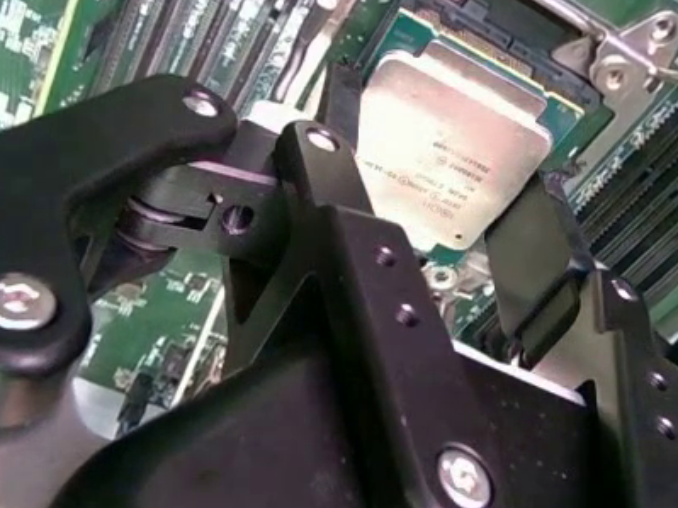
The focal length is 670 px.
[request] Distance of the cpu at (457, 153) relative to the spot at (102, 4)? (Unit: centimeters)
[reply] Approximately 7.7 cm
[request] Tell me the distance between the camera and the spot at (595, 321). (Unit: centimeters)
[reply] Approximately 10.8 cm
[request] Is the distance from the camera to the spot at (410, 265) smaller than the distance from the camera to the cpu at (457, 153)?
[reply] Yes
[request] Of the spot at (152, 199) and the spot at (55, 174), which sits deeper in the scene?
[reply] The spot at (152, 199)
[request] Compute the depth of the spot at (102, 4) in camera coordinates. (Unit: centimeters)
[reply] Approximately 12.8 cm
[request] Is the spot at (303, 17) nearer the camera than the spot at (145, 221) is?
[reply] No
